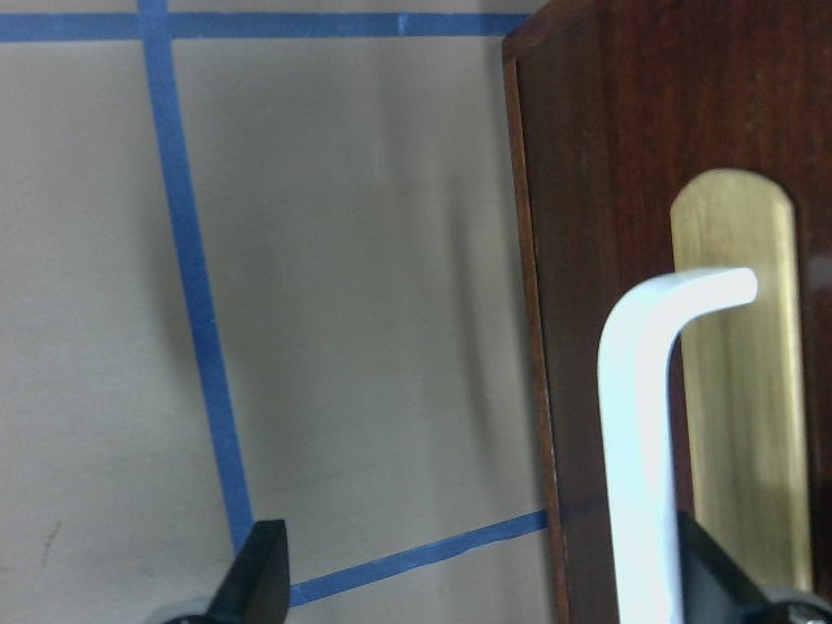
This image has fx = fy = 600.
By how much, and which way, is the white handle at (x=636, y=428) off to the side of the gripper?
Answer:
My estimate is 3.6cm right.
